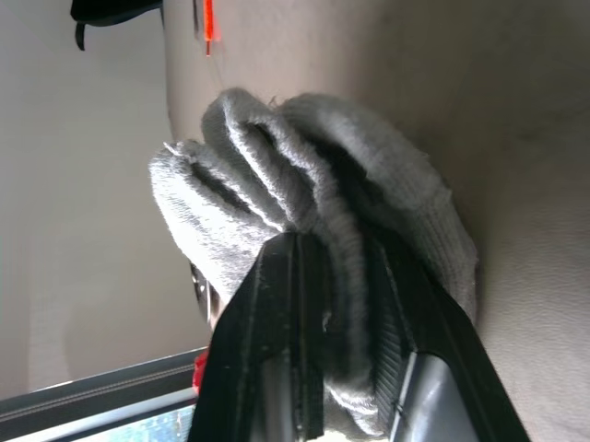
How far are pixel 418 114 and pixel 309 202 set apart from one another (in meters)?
0.031

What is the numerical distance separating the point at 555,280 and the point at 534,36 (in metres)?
0.042

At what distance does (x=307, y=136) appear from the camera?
80 mm

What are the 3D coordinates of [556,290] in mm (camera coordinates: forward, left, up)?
(65, -47, -13)

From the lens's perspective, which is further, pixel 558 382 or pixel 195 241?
pixel 195 241

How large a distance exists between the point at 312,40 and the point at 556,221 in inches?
4.00

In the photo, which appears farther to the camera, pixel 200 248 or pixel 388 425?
pixel 200 248

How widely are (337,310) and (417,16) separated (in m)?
0.067

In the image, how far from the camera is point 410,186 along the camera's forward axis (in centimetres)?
7.0

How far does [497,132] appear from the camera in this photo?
0.066 m

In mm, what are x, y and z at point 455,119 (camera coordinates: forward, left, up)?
(71, -32, 20)

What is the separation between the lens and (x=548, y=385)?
6.9cm

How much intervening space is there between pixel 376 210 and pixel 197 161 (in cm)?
4.4

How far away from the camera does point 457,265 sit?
73mm

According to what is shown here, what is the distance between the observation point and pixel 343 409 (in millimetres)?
83

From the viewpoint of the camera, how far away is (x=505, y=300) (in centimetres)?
7.4

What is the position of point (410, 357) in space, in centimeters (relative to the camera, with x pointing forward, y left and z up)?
(5.8, -1.9, -2.2)

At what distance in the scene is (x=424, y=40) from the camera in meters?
0.077

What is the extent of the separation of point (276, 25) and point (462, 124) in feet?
0.384

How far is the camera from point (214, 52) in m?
0.276

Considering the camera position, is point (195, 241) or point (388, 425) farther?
point (195, 241)
